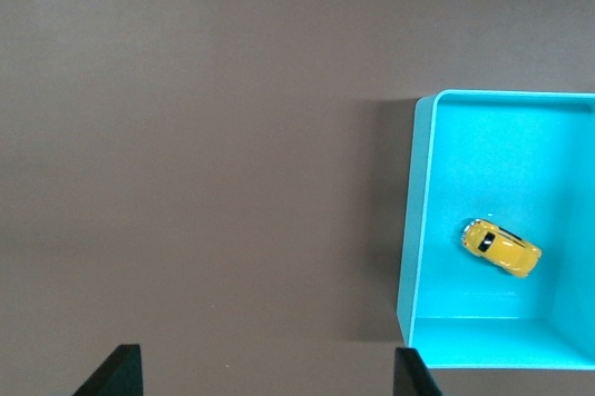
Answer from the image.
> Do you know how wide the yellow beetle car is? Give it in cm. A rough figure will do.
4 centimetres
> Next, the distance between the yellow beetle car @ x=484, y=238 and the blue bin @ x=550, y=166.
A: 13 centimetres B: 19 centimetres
A
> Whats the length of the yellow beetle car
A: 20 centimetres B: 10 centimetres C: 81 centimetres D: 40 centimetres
B
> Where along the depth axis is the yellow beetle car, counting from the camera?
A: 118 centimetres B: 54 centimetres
B
